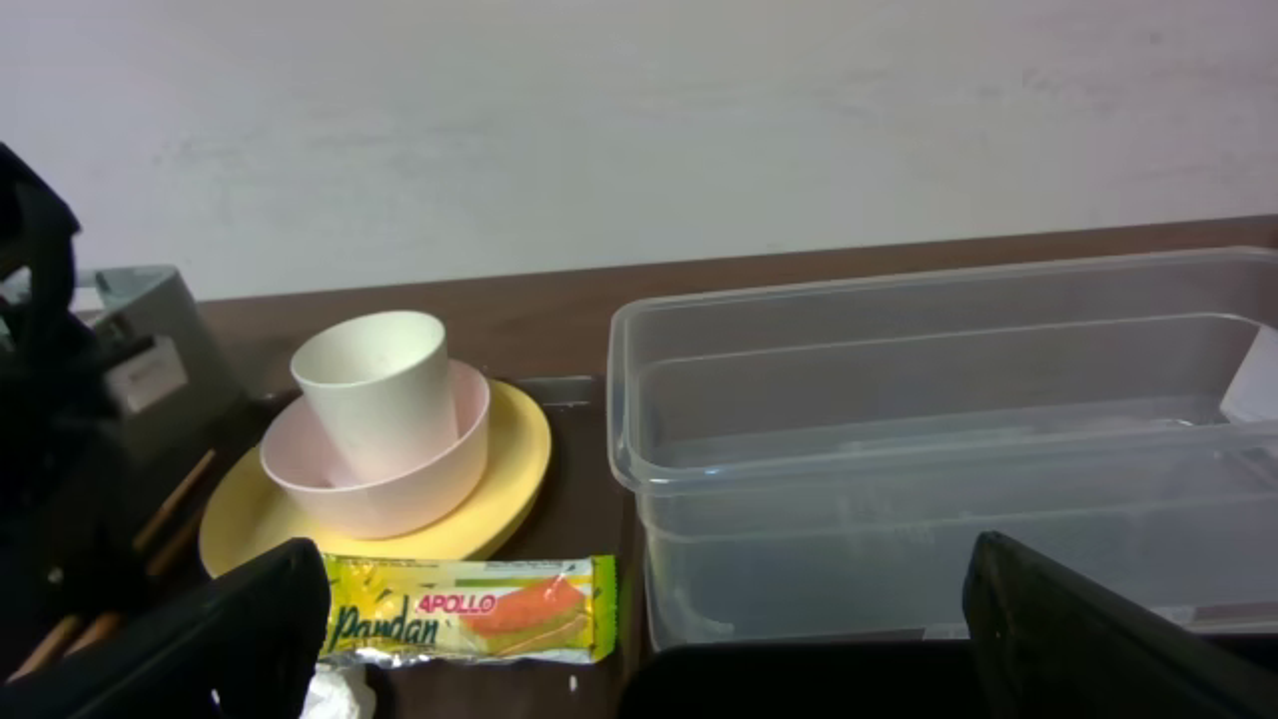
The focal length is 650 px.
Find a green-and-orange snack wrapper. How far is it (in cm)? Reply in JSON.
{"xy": [414, 610], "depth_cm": 26.9}
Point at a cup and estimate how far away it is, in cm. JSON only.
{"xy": [406, 408], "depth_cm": 30.9}
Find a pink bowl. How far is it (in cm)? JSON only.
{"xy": [384, 508], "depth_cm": 31.4}
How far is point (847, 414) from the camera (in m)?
0.358
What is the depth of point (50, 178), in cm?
58.8
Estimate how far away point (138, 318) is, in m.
0.398
